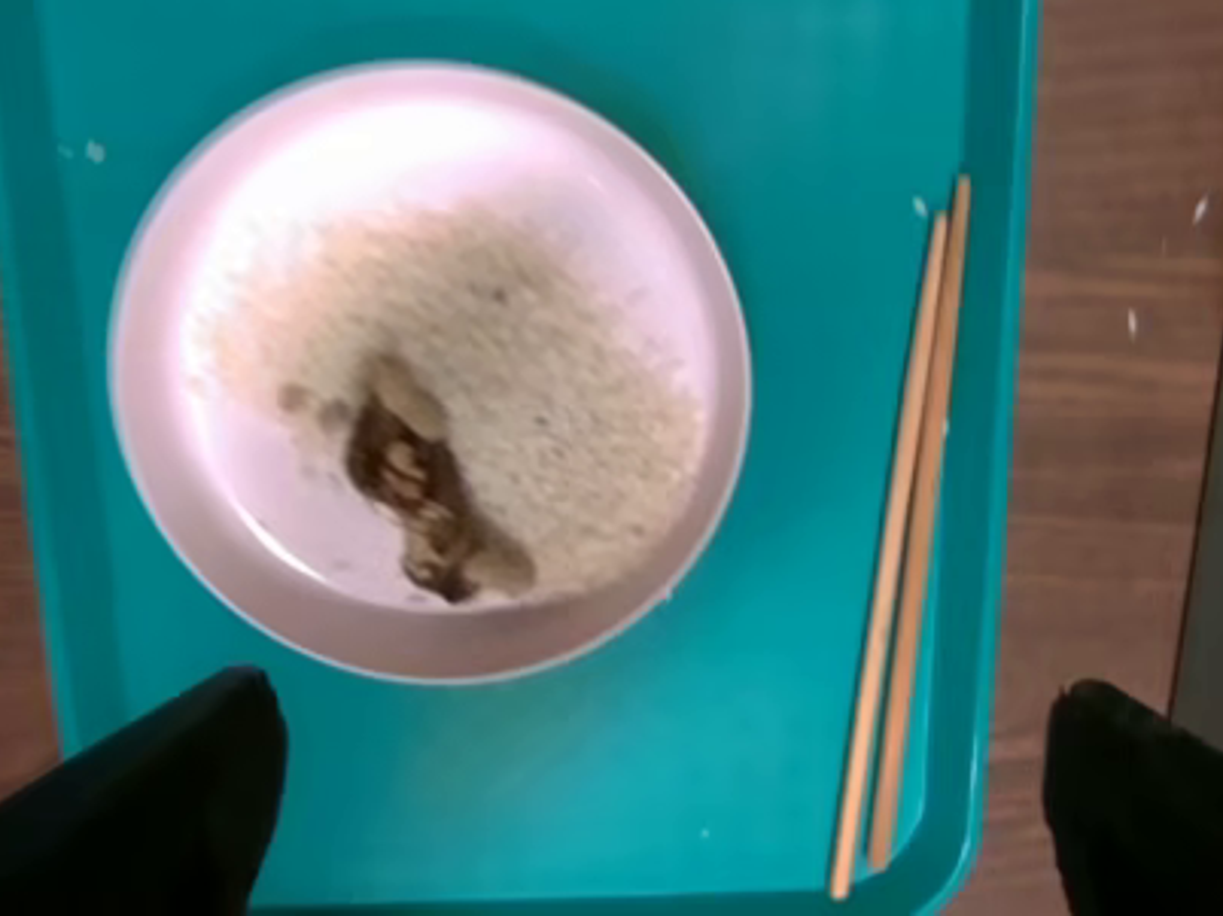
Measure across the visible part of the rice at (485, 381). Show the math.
Real size ~ 14.8 cm
Endpoints: (273, 241), (679, 509)
Apparent size = sqrt((679 - 273)**2 + (509 - 241)**2) = 486 px
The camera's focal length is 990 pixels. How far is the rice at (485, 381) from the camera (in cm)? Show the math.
Depth = focal length * real size / apparent size = 990 * 14.8 / 486 = 30.1 cm
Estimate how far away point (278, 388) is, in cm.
30.1
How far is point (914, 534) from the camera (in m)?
0.324
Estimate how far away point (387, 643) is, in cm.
31.3
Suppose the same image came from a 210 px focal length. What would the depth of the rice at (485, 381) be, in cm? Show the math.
Depth = focal length * real size / apparent size = 210 * 14.8 / 486 = 6.4 cm
